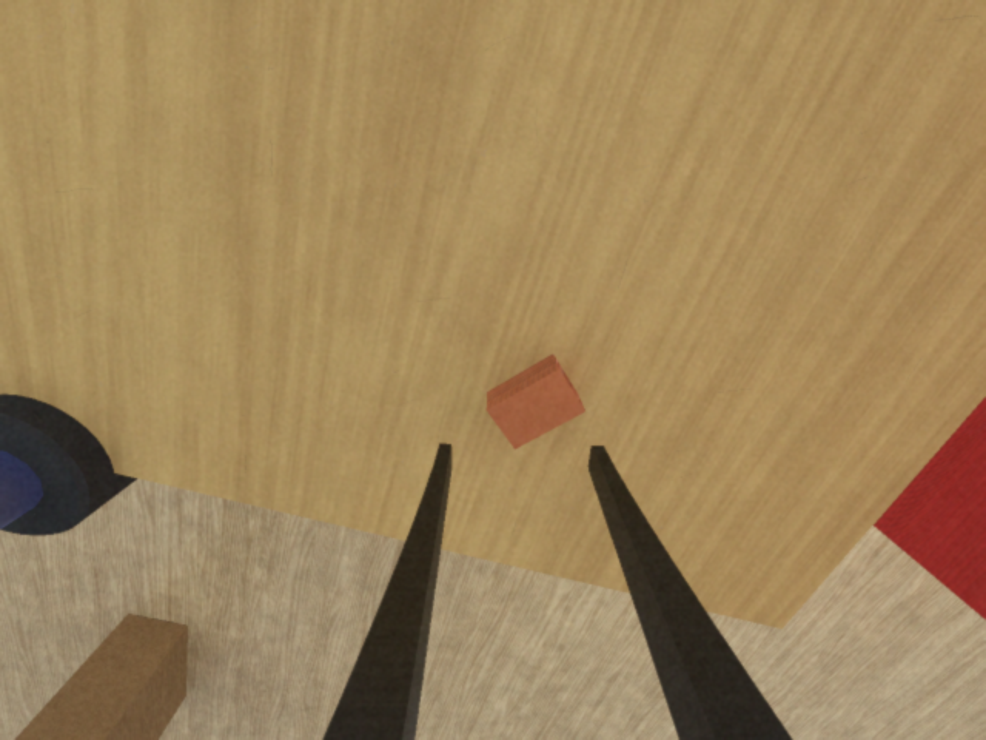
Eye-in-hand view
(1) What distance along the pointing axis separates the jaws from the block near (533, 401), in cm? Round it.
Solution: Approximately 4 cm.
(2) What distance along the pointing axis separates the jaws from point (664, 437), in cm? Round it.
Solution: Approximately 6 cm.
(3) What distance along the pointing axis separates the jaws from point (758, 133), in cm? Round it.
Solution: Approximately 6 cm.
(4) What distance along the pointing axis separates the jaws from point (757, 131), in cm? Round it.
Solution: Approximately 6 cm.
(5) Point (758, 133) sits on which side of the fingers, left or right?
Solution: Right.
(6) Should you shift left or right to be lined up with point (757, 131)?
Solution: Right.
